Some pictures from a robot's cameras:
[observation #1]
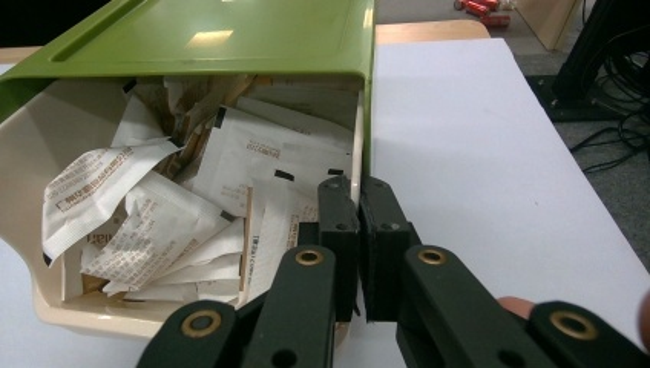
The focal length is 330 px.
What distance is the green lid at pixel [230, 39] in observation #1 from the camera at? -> 119 millimetres
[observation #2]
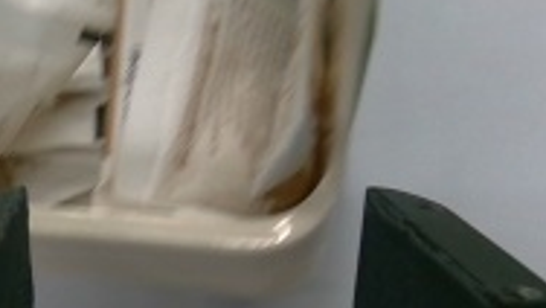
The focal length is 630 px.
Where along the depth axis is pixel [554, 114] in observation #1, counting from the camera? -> 1232 millimetres
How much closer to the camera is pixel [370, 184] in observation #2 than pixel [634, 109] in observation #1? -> 991 millimetres
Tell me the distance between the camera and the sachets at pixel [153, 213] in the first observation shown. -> 125 millimetres
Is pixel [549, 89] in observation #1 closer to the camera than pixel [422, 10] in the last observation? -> no
